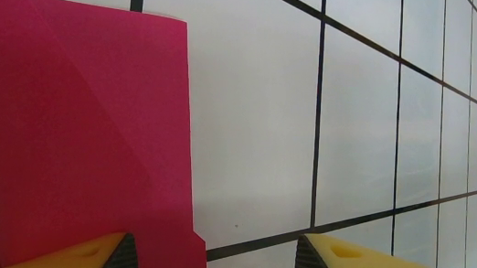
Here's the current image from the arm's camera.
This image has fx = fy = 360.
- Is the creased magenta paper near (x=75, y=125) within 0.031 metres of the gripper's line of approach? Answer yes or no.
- no
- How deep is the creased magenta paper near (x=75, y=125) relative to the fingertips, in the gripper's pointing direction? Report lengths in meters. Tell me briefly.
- 0.009 metres along the approach axis.
